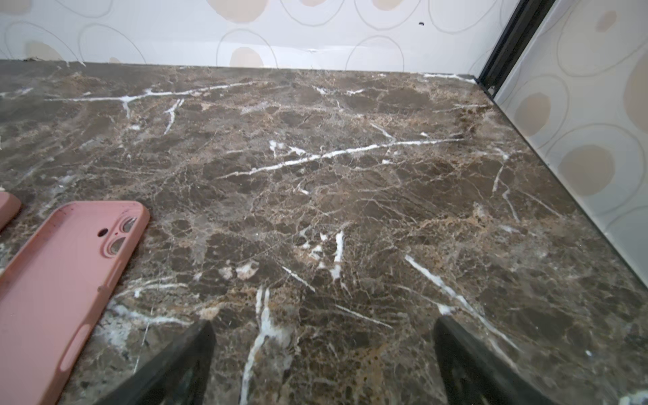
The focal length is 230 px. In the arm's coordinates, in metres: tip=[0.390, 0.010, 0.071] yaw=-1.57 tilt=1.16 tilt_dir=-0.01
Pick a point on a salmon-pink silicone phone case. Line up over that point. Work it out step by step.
Salmon-pink silicone phone case: pixel (61, 274)
Going straight down, the gripper lands at: (319, 353)
Error right in the image: about -0.184 m
Error up in the image: about 0.044 m
Image right, in the arm's axes = (cos(yaw), sin(yaw)) = (cos(-1.57), sin(-1.57)) = (0.001, -1.000)
Image up, in the arm's axes = (-sin(yaw), cos(yaw)) = (1.000, 0.001)
Move = error right * image right + error up * image up = -0.184 * (0.001, -1.000) + 0.044 * (1.000, 0.001) = (0.044, 0.184) m
New position = tip + move = (0.390, 0.010) + (0.044, 0.184) = (0.434, 0.194) m
Distance to move = sqrt(0.044^2 + 0.184^2) = 0.189 m
Lined up already (within 0.02 m)? 0.189 >= 0.02, so no
